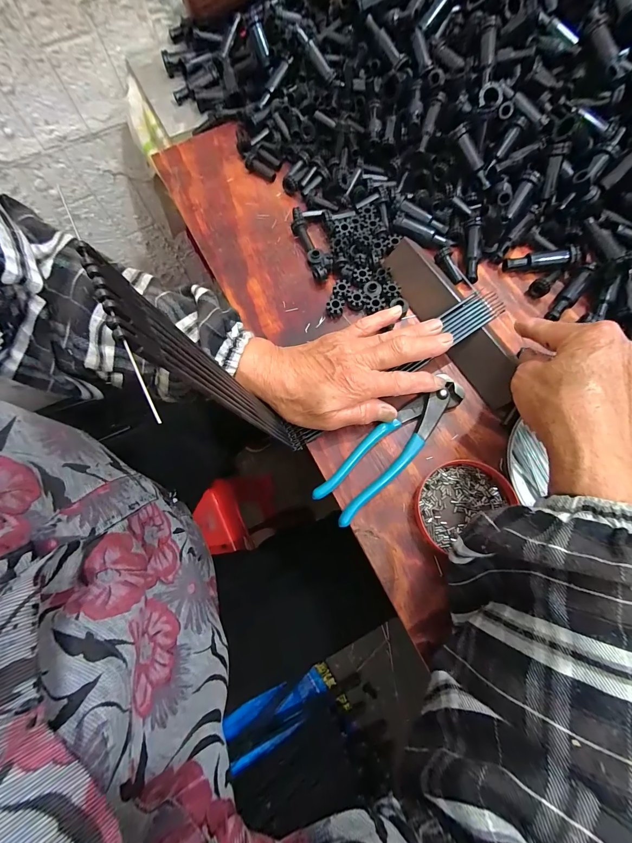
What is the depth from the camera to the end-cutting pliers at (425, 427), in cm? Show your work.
Opposite edges: (463, 392), (338, 520)
Actual size across the line of sight: about 15.9 cm
Size in the image = sqrt((463 - 338)^2 + (520 - 392)^2) = 179 px
Focal length: about 320 px
Distance from the camera = focal length * actual size / size in the image = 320 * 15.9 / 179 = 28.4 cm
